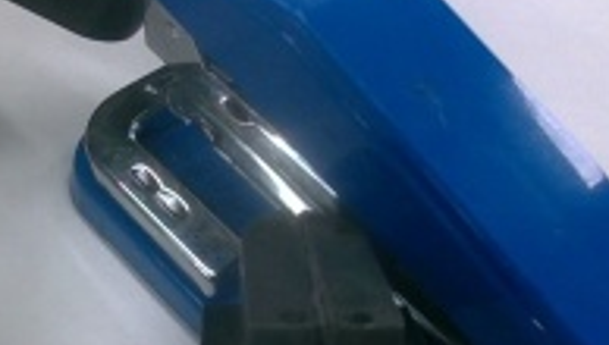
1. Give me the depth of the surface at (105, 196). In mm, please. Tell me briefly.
Roughly 125 mm from the viewpoint.
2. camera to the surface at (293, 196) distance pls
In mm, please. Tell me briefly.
104 mm, roughly.
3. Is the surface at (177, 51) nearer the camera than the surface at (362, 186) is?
No
